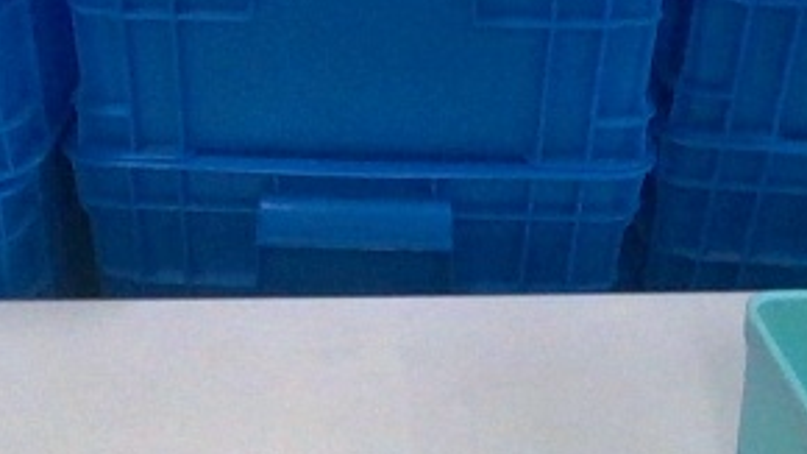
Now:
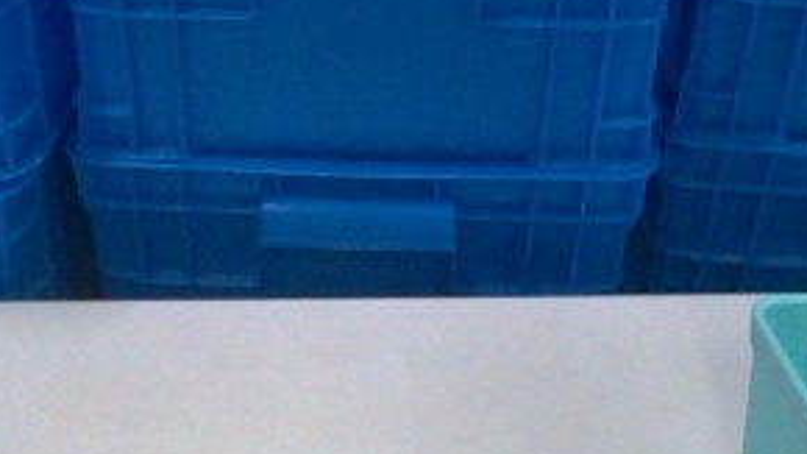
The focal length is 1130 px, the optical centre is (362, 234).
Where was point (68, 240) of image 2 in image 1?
[67, 240]
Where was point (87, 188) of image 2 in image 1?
[86, 188]
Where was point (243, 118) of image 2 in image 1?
[241, 118]
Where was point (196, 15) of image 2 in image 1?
[194, 16]
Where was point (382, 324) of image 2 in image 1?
[380, 323]
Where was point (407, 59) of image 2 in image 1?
[404, 60]
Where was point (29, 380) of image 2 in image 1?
[28, 379]
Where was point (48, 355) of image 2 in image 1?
[47, 354]
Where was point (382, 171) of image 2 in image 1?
[379, 171]
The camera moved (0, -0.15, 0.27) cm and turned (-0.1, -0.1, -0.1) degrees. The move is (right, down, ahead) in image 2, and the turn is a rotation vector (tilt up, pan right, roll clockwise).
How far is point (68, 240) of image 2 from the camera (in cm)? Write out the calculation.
Match in image 1: (67, 240)
Lens distortion: small
With the camera's turn undone = (67, 240) rotated by (0.1, 0.1, 0.1) degrees = (69, 238)
Disparity in y = 238 - 240 = -2 px, too small to triangulate
Depth by eye ~ 62.8 cm
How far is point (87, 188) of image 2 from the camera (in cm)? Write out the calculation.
Match in image 1: (86, 188)
Lens distortion: small
With the camera's turn undone = (86, 188) rotated by (0.1, 0.1, 0.1) degrees = (88, 186)
Disparity in y = 186 - 188 = -2 px, too small to triangulate
Depth by eye ~ 60.6 cm
